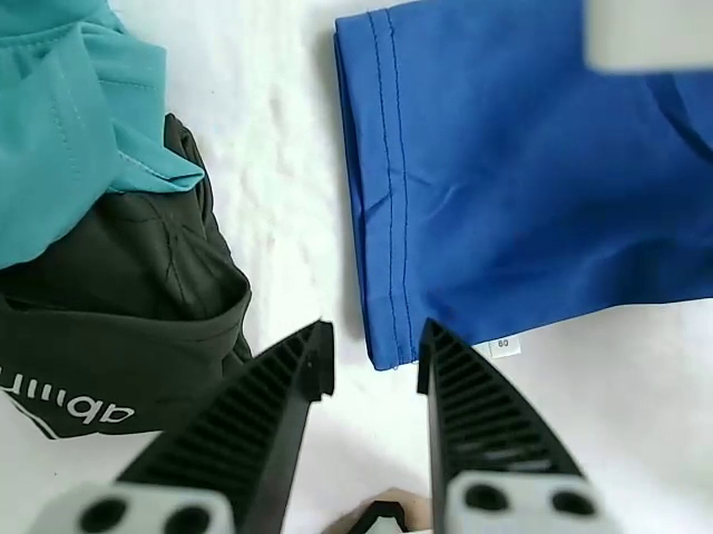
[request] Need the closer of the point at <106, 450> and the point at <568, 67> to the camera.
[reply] The point at <568, 67>
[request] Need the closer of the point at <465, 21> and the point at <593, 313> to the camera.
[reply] The point at <465, 21>
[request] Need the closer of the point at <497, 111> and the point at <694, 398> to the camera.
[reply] The point at <497, 111>
